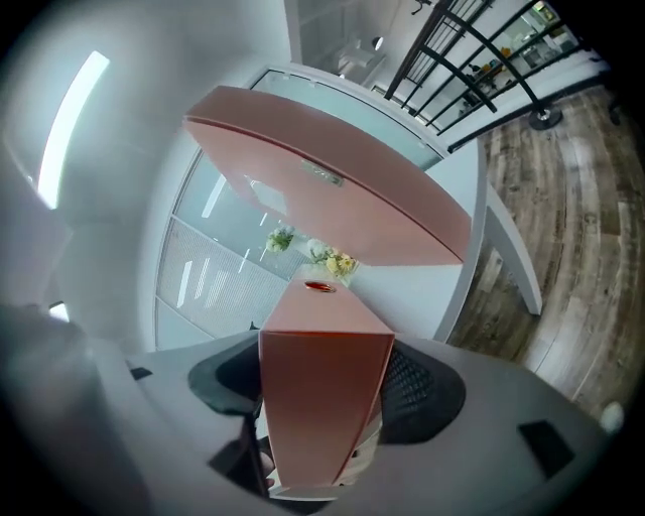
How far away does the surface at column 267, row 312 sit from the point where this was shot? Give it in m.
around 1.47 meters
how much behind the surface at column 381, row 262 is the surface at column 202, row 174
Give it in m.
around 0.96 meters
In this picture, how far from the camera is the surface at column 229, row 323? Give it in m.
around 1.48 meters
